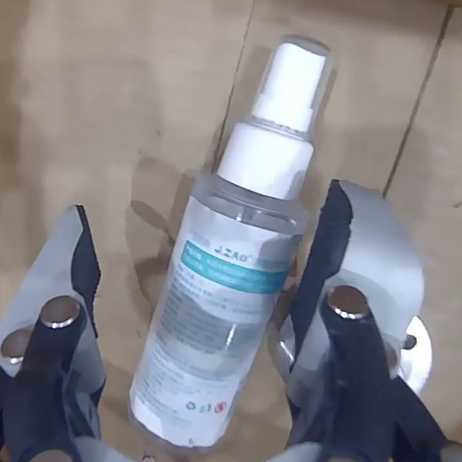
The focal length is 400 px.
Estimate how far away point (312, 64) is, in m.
0.12
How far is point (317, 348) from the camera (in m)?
0.08
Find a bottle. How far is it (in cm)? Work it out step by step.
Pixel: (245, 219)
Endpoints: (182, 222), (291, 260)
Size in pixels = sqrt((291 - 182)^2 + (260 - 222)^2) = 115 px
Real size: about 3.6 cm
Depth = focal length * real size / size in pixels = 400 * 3.6 / 115 = 12.5 cm
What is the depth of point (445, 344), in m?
0.15
